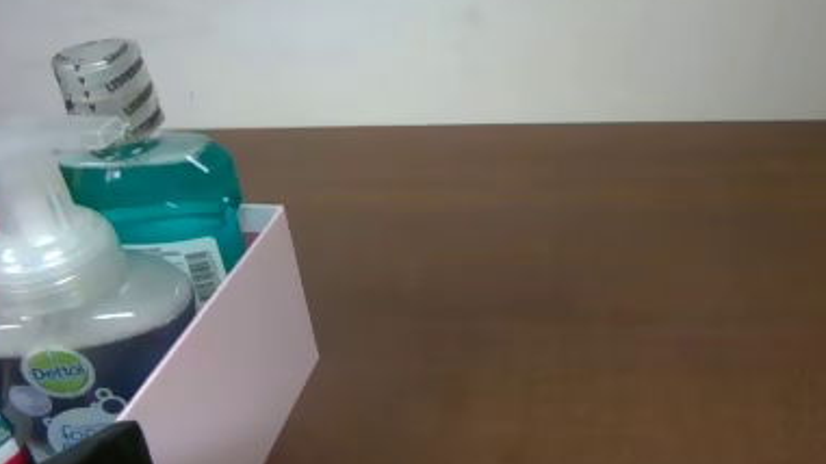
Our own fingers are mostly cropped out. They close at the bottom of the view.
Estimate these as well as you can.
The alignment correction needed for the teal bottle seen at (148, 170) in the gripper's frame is 13.5 centimeters left and 3.1 centimeters down.
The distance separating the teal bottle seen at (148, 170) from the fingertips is 22.8 centimeters.
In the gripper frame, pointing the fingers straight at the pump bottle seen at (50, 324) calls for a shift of 15.5 centimeters left and 7.0 centimeters down.
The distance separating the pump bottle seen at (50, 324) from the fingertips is 21.5 centimeters.
